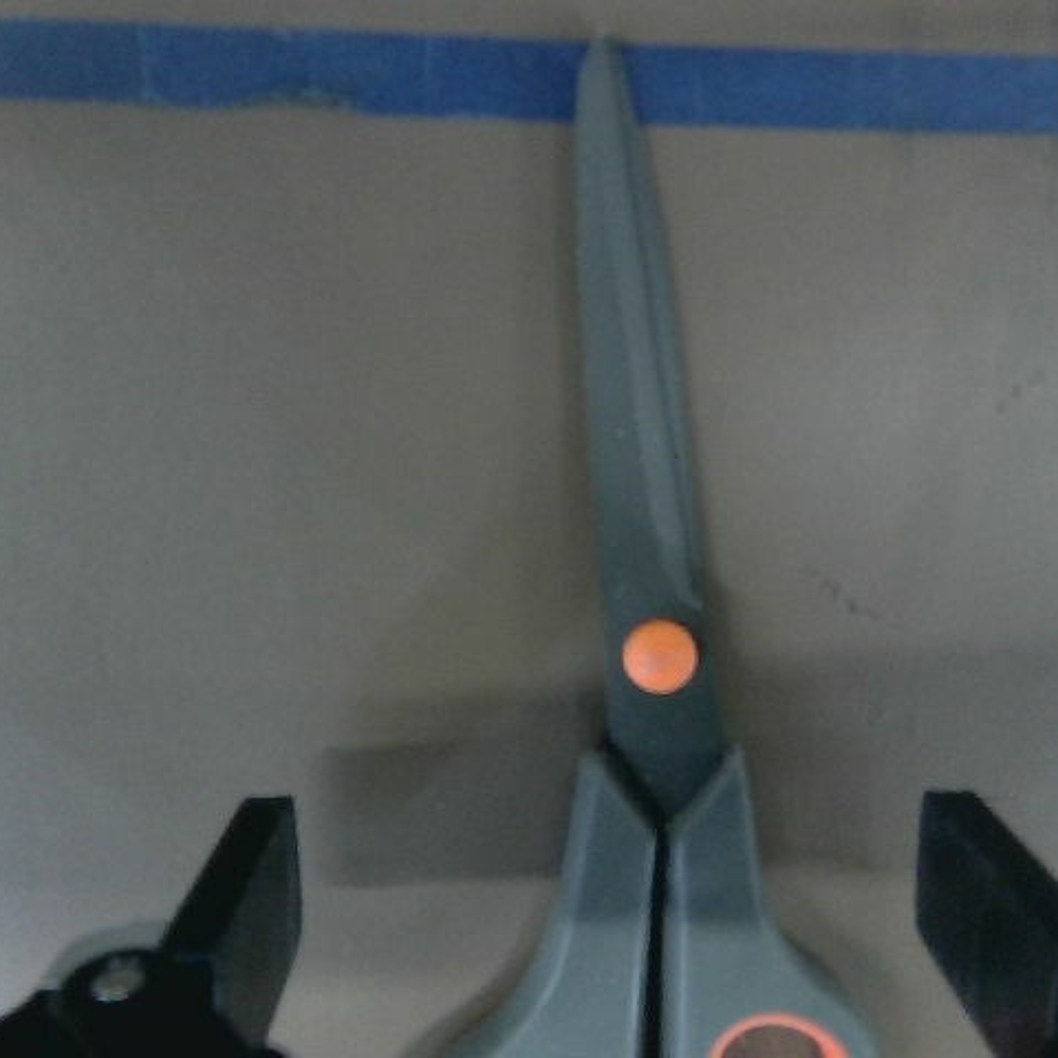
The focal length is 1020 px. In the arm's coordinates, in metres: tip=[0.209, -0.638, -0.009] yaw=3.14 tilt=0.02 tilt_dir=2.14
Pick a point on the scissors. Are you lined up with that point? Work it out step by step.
Scissors: pixel (664, 959)
Going straight down, the gripper lands at: (600, 898)
Gap right in the picture ≈ 0.008 m
Gap up in the picture ≈ -0.003 m
Picture right, in the arm's axes = (cos(yaw), sin(yaw)) = (cos(3.14), sin(3.14)) = (-1.000, 0.002)
Picture up, in the arm's axes = (-sin(yaw), cos(yaw)) = (-0.002, -1.000)
Move = gap right * picture right + gap up * picture up = 0.008 * (-1.000, 0.002) + (-0.003) * (-0.002, -1.000) = (-0.008, 0.003) m
New position = tip + move = (0.209, -0.638) + (-0.008, 0.003) = (0.201, -0.635) m
Distance to move = sqrt((-0.008)^2 + 0.003^2) = 0.009 m
Lined up (within 0.02 m)? 0.009 < 0.02, so yes
